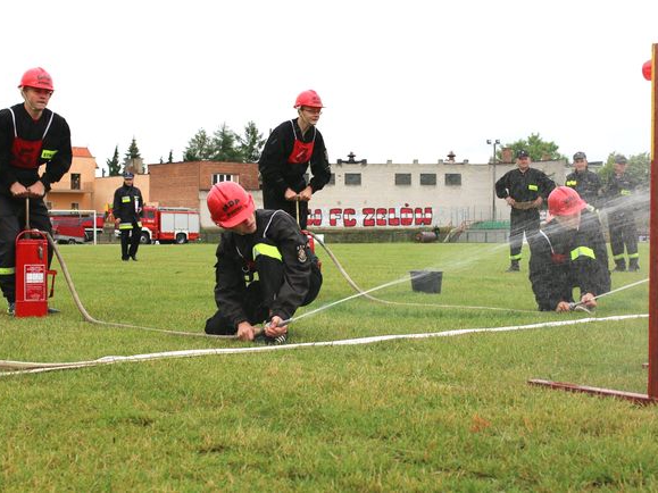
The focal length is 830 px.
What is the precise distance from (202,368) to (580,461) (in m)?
2.39

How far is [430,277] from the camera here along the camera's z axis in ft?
33.5

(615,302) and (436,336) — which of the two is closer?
(436,336)

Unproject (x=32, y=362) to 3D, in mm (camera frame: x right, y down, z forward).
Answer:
(-1750, 687, 4893)

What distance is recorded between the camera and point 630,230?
14.0 metres

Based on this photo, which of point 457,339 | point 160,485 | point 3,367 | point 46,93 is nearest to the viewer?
point 160,485

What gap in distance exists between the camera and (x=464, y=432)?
3.29 meters

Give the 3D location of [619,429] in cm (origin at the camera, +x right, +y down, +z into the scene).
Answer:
(116, 73, 330)

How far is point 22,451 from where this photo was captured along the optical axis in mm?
3085

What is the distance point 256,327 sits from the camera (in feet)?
20.6

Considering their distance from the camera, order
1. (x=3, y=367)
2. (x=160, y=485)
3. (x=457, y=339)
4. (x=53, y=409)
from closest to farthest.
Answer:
(x=160, y=485) < (x=53, y=409) < (x=3, y=367) < (x=457, y=339)

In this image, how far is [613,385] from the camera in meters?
4.25

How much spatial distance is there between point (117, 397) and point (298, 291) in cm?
203

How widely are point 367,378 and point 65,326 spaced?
3536mm

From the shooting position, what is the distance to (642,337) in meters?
5.89

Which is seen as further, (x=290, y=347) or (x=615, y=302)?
(x=615, y=302)

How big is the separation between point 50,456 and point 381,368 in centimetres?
211

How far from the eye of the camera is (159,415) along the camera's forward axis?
3.62 metres

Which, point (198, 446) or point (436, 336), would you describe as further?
point (436, 336)

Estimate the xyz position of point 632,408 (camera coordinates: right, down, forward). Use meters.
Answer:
(1.34, 0.72, 3.66)

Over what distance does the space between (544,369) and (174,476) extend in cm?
256

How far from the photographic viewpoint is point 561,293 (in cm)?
814

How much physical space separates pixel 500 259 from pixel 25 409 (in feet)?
51.1
